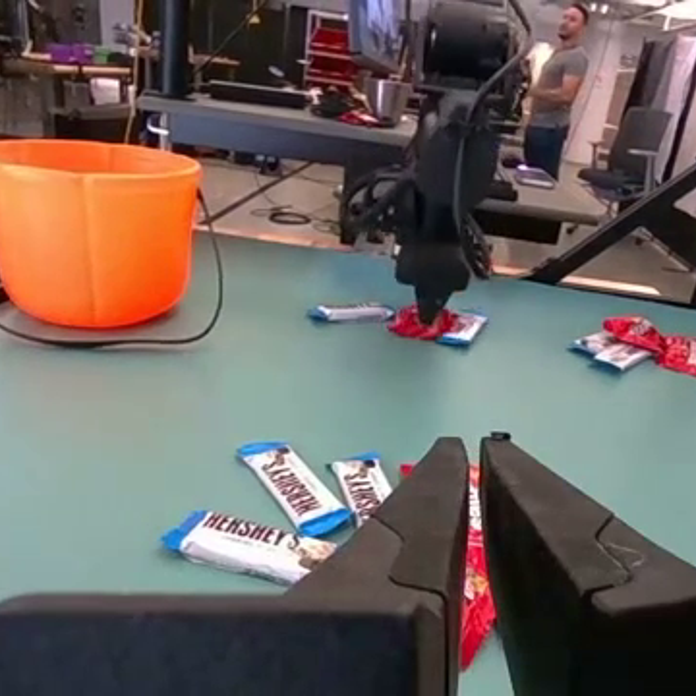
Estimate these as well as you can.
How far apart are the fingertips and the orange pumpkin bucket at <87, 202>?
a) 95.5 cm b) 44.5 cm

b)

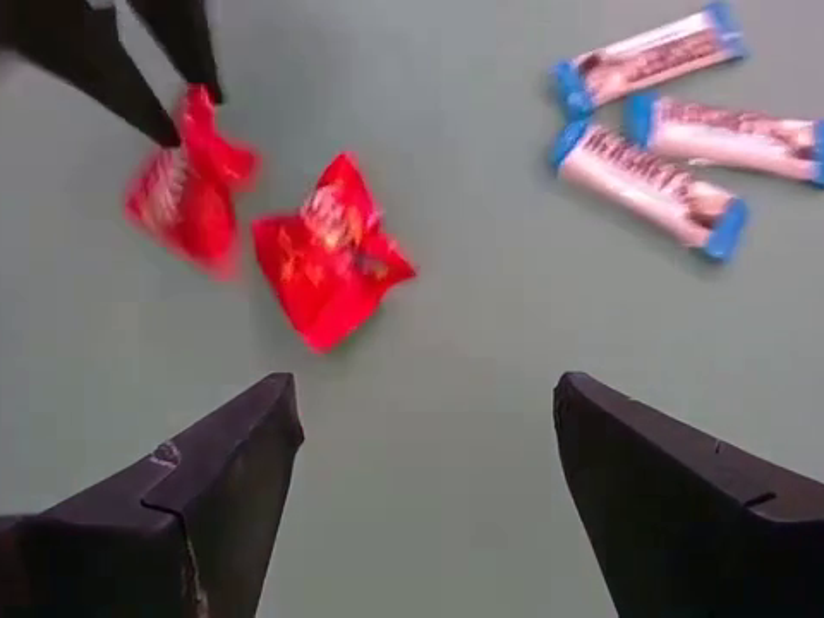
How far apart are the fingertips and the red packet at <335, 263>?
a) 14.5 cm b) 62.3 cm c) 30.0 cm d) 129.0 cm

a)

